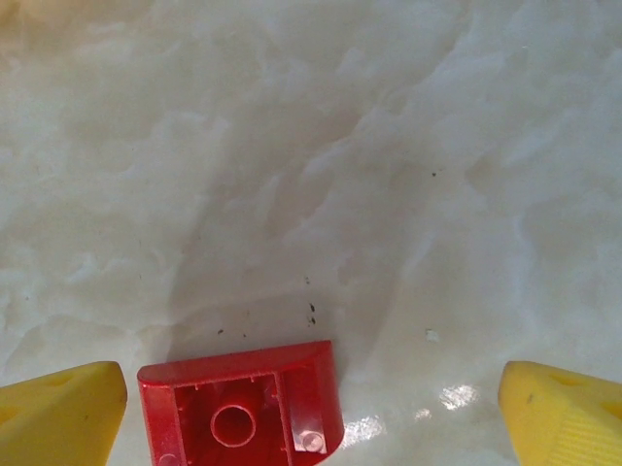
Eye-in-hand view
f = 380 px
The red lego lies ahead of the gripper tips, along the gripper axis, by 1 centimetre.
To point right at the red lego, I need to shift 1 centimetre left and 2 centimetres down.
